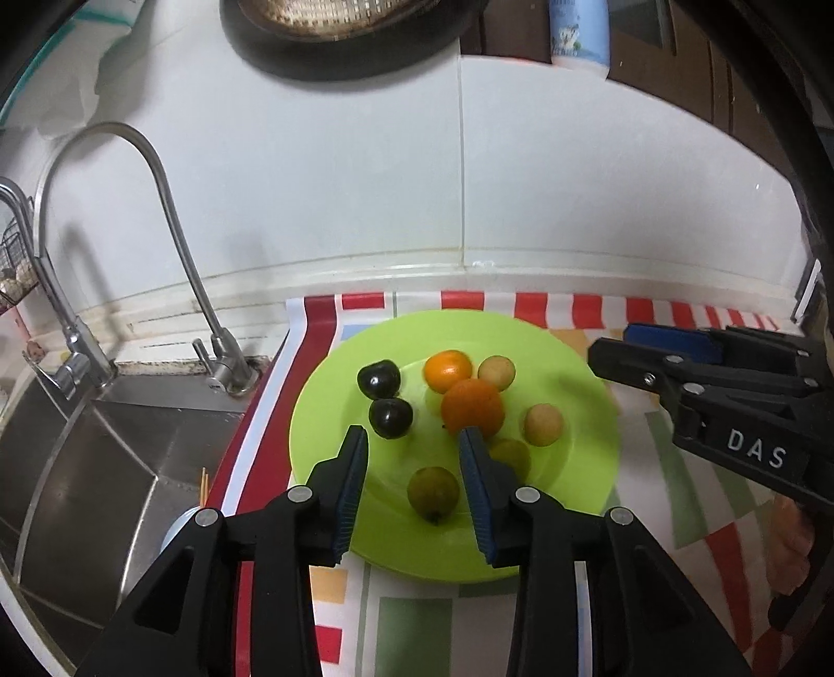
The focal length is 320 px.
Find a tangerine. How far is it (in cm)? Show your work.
Location: (473, 400)
Opposite edges: (441, 406), (503, 409)
Size in the image = √((503 - 441)² + (409 - 406)²) = 62 px
Physical size ≈ 3.8 cm
Depth = focal length × physical size / size in the image = 320 × 3.8 / 62 = 19.6 cm
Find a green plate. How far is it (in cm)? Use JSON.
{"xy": [577, 468], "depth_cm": 16.6}
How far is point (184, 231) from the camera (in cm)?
26.7
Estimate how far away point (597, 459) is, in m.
0.165
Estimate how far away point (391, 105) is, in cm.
20.3
